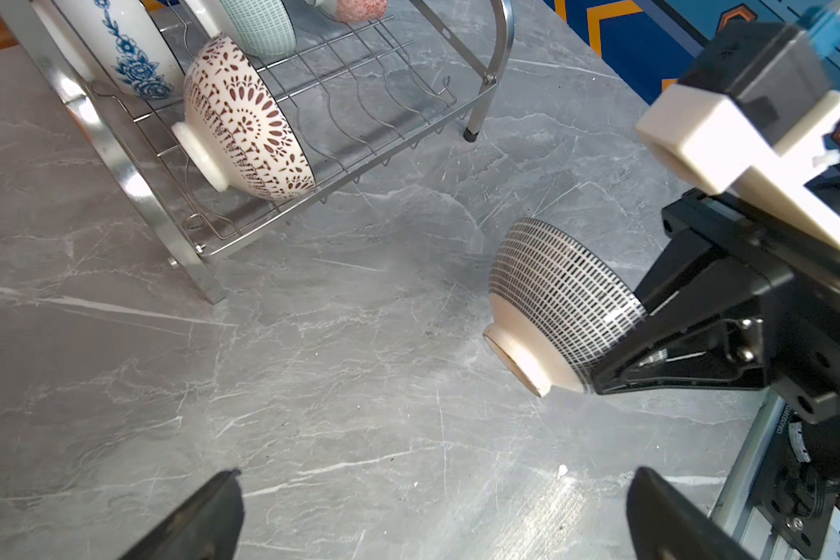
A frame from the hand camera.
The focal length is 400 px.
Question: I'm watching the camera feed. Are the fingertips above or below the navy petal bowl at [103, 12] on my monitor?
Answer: below

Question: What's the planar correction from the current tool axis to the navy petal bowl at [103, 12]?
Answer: 209 mm left / 108 mm up

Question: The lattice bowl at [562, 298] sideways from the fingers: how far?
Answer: 61 mm right

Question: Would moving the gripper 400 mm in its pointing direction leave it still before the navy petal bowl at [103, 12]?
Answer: no

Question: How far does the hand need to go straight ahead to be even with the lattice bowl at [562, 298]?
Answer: 105 mm

